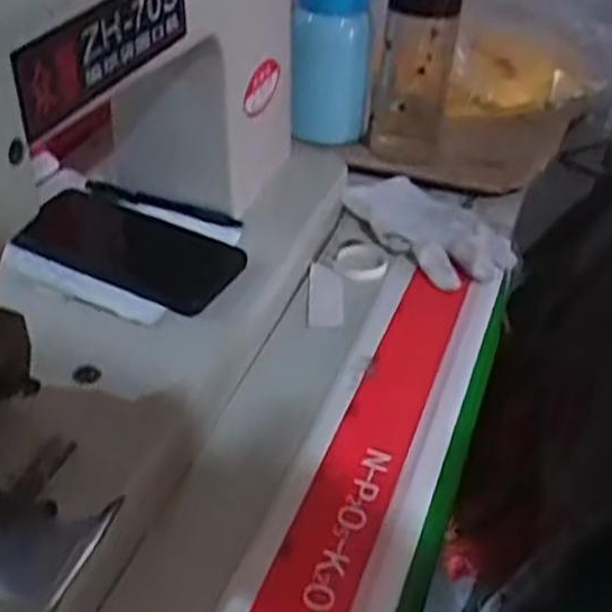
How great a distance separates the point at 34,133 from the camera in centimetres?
40.6

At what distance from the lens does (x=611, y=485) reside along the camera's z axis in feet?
3.830

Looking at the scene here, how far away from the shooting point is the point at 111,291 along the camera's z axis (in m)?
0.584

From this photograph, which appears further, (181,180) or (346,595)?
(181,180)

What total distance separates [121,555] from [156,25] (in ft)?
0.992

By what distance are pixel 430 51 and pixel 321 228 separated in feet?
0.801

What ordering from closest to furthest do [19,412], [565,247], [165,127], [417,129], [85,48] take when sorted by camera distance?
1. [85,48]
2. [19,412]
3. [165,127]
4. [417,129]
5. [565,247]

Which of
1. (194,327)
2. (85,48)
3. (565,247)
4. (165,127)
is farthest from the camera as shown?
(565,247)

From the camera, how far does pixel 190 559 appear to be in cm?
44.7

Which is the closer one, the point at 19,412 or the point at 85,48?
the point at 85,48

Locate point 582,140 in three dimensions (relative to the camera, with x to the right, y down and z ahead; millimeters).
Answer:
(340, -202, 1063)

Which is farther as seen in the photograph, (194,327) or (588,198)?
(588,198)

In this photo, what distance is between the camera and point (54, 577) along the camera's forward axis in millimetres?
411

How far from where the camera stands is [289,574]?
470 mm

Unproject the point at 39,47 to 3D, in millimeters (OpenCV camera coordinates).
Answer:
(-126, -122, 401)

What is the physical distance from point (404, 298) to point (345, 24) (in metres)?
0.305

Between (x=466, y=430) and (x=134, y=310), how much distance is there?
0.309 m

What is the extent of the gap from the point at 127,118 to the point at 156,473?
28.6cm

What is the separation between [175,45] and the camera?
546mm

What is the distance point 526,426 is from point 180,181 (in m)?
0.623

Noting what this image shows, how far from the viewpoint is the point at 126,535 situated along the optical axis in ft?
1.433

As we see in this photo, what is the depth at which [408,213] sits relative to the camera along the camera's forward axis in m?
0.779

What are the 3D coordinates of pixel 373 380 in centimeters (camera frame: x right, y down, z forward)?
(4.8, 5.3, 60.1)
